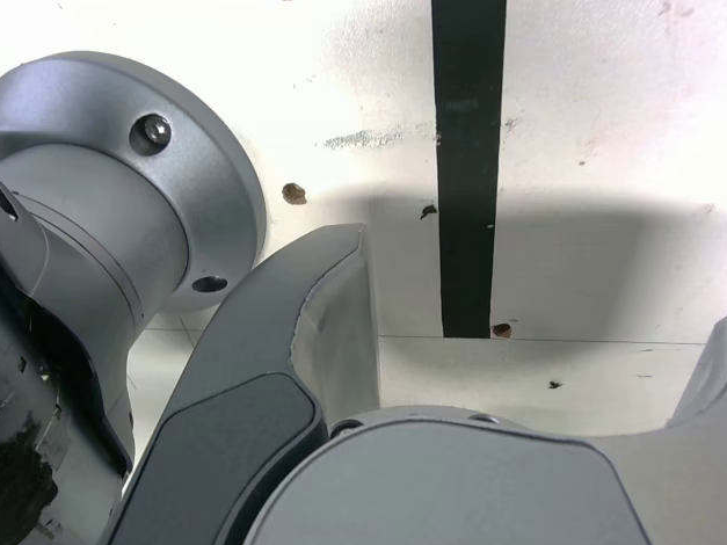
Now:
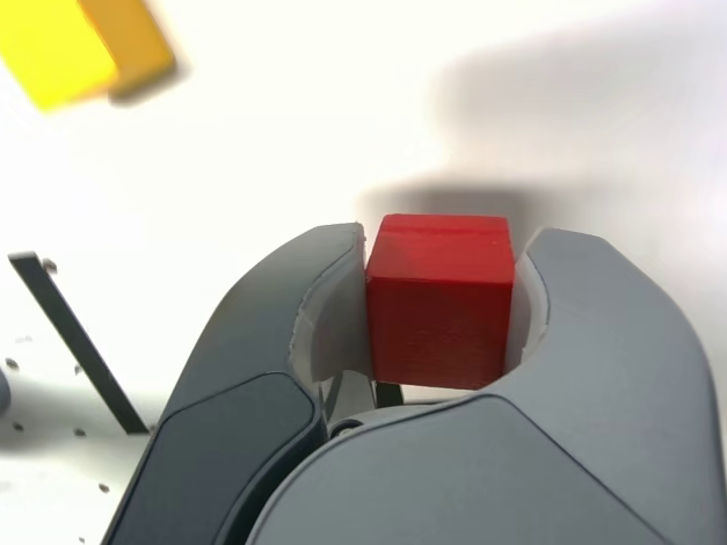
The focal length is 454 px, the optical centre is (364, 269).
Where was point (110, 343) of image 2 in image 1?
[540, 159]
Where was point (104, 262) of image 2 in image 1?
out of view
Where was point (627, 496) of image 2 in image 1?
on the gripper
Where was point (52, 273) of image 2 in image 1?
out of view
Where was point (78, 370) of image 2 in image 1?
[428, 214]
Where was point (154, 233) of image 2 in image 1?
out of view
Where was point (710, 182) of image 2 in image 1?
out of view
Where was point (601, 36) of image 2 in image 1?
out of view
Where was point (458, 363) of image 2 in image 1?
out of view
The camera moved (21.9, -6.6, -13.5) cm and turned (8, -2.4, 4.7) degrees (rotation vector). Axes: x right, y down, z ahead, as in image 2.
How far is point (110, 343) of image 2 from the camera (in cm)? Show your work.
Match in image 1: (540, 159)
Lens distortion: small
With the camera's turn undone = (540, 159) rotated by (-8, 2.4, -4.7) degrees = (550, 208)
Parallax in x = 550 - 110 = 440 px
Pixels from centre = 550 - 364 = 186 px
Depth = (focal length * move right - pixels from centre * move ahead) / parallax = (454 * 21.9 - 186 * (-13.5)) / 440 = (9942.6 - (-2511)) / 440 = 12453.6 / 440 = 28.3 cm
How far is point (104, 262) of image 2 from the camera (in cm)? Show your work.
Match in image 1: out of view, so can't triangulate
Estimated depth ≈ 25.0 cm
